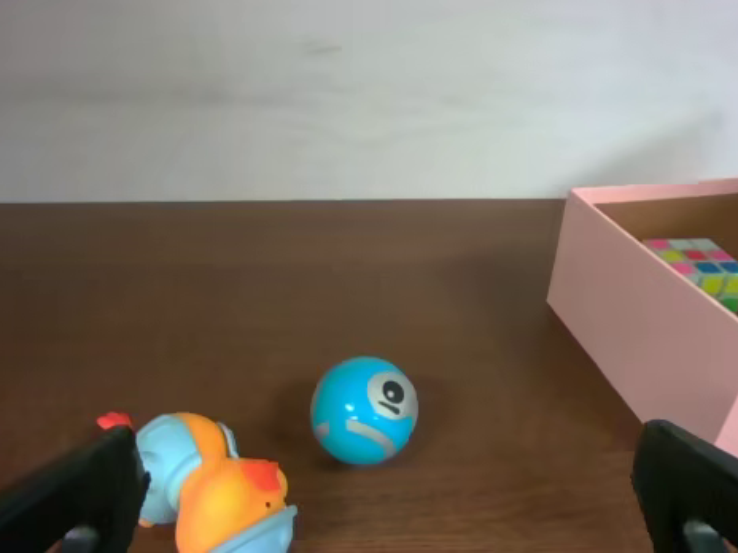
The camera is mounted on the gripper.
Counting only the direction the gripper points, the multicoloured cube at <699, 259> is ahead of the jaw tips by 27.5 cm.
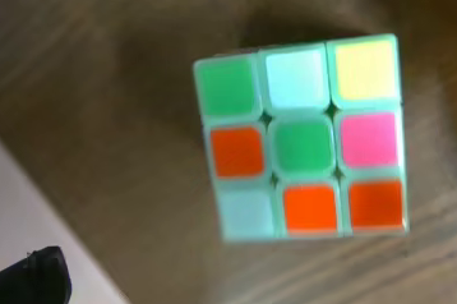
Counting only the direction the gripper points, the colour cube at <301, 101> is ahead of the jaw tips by 3.7 cm.
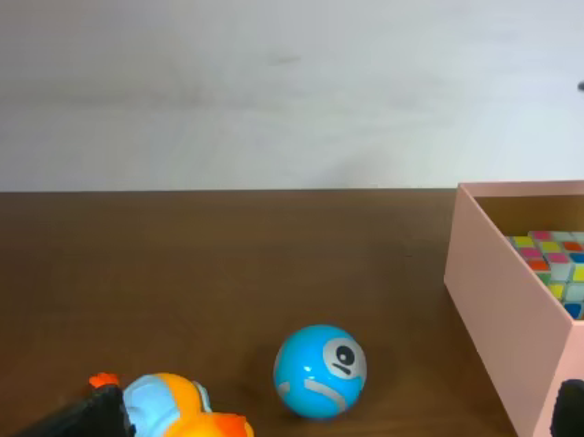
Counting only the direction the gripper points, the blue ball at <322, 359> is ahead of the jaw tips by 13.6 cm.
